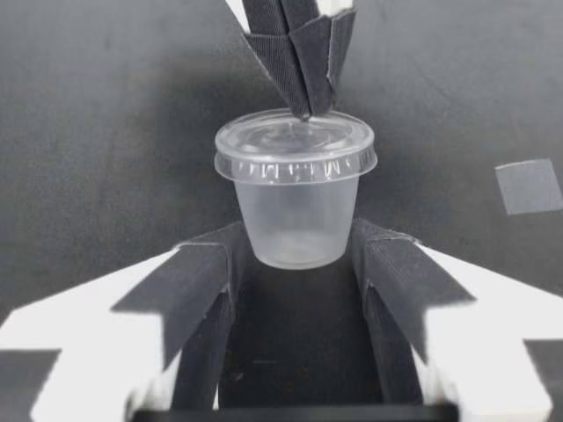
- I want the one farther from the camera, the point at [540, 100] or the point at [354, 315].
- The point at [540, 100].
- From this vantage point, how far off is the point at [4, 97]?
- 19.1 cm.
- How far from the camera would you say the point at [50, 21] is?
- 20.3 cm.
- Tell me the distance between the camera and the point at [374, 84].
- 18.6 cm.
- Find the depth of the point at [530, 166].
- 17.2 cm.
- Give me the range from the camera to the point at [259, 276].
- 16.2 cm.
